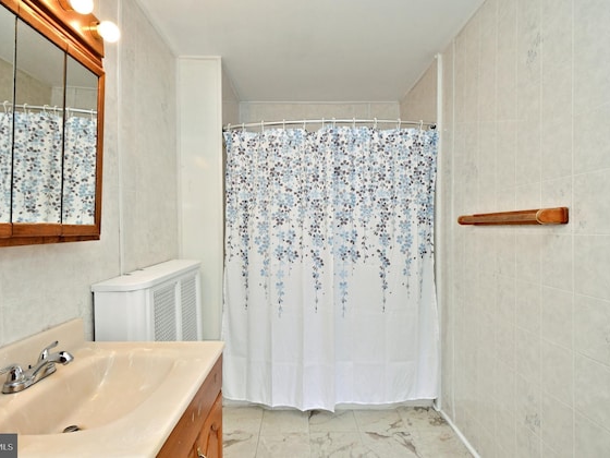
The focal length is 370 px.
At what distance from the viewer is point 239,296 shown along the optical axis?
2.46m

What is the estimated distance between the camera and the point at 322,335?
2.42m

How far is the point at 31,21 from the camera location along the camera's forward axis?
98cm

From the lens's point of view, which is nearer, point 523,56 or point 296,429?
point 523,56

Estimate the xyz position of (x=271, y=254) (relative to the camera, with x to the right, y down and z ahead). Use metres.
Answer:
(-0.22, 0.17, 2.40)

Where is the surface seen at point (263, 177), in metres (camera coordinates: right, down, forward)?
(-0.27, -0.33, 2.39)

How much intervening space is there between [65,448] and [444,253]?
86.8 inches

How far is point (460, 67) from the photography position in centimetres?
221

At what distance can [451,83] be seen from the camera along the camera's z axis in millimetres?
2341

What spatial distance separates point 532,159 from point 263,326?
5.83 feet

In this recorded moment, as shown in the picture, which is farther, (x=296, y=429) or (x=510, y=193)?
(x=296, y=429)

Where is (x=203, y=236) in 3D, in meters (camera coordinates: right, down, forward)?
(-0.69, 0.05, 2.48)

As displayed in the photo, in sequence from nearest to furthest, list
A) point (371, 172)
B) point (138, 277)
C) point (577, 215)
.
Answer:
1. point (577, 215)
2. point (138, 277)
3. point (371, 172)

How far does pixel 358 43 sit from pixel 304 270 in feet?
4.84

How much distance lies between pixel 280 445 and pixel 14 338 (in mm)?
1598

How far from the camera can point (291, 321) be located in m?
2.43

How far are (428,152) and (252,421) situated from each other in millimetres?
2083

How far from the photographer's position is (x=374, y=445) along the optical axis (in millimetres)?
2142

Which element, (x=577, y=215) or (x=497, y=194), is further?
(x=497, y=194)

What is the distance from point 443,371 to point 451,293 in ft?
1.77

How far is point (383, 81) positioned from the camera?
2.99 metres

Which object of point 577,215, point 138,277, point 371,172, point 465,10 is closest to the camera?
point 577,215

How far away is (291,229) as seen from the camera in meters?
2.39
